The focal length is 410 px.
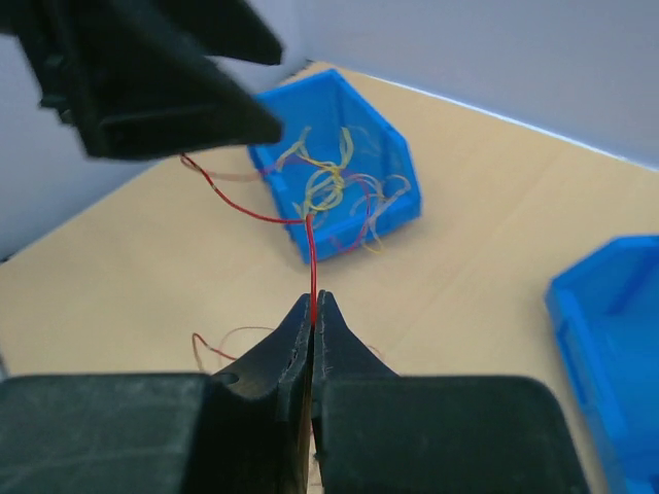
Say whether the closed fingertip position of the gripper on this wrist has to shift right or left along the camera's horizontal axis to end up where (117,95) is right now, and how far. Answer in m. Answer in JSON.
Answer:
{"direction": "left", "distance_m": 0.080}

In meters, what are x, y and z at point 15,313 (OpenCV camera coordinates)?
(-0.400, 0.080, 0.510)

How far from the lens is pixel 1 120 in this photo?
53.6 cm

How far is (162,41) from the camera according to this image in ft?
0.468

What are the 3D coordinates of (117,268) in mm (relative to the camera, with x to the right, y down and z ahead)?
(-281, 24, 533)

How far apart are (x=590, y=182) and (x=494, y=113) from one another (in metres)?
0.186

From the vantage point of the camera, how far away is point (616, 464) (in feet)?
0.925

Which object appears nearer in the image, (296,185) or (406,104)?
(296,185)

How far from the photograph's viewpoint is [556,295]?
14.28 inches

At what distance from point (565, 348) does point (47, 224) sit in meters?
0.722

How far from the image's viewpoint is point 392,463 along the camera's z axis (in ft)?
0.097

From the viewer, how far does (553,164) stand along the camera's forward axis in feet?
1.767

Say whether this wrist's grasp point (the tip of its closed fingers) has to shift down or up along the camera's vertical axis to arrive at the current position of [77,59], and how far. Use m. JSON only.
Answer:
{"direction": "up", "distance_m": 0.084}

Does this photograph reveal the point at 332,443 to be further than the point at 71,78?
No

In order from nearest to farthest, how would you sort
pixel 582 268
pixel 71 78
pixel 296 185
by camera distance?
pixel 71 78 → pixel 582 268 → pixel 296 185

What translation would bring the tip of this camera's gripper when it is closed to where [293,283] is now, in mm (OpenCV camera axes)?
(-39, 20, 327)

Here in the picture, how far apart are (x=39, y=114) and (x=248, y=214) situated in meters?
0.325

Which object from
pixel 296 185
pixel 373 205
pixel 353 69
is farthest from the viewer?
pixel 353 69

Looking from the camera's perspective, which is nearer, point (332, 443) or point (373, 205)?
point (332, 443)

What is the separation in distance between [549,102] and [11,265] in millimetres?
787

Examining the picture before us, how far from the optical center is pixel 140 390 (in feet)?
0.110

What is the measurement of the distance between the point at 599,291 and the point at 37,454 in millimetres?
425

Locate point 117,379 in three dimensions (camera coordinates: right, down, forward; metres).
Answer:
(-0.018, 0.011, 0.034)

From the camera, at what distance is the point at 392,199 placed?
47.0 cm

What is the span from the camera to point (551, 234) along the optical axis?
0.468 metres

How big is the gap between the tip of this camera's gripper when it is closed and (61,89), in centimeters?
13.3

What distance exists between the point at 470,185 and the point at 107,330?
48.3 centimetres
